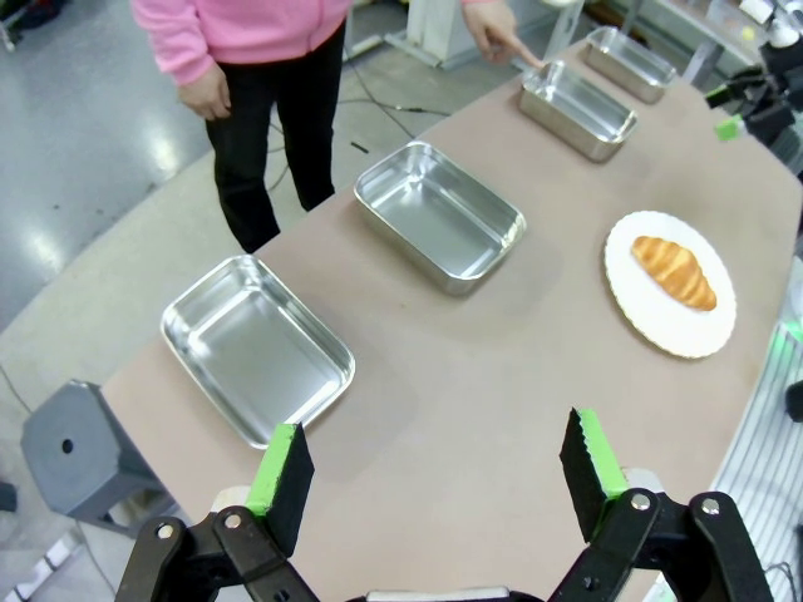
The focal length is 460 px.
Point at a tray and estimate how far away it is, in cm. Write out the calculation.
Location: (447, 222)
Opposite edges: (380, 162), (496, 263)
Size in the image = √((496 − 380)² + (263 − 162)²) = 154 px
True size ≈ 18.3 cm
Distance from the camera = focal length × true size / size in the image = 460 × 18.3 / 154 = 54.7 cm
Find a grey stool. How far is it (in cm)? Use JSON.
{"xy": [88, 467], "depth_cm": 77.7}
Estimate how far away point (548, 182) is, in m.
0.605
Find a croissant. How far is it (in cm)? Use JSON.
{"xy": [673, 266], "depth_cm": 51.8}
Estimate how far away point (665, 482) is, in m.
0.433
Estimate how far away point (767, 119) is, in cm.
34.6
